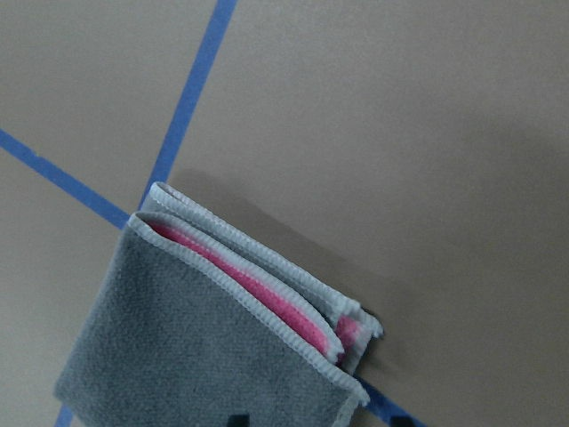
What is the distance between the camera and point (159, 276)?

approximately 18.4 centimeters

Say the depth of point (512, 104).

approximately 14.6 centimeters

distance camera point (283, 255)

approximately 18.3 centimeters

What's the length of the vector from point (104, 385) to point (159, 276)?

approximately 5.9 centimeters

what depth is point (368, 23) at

approximately 16.3 centimeters

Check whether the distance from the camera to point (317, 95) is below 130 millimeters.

no

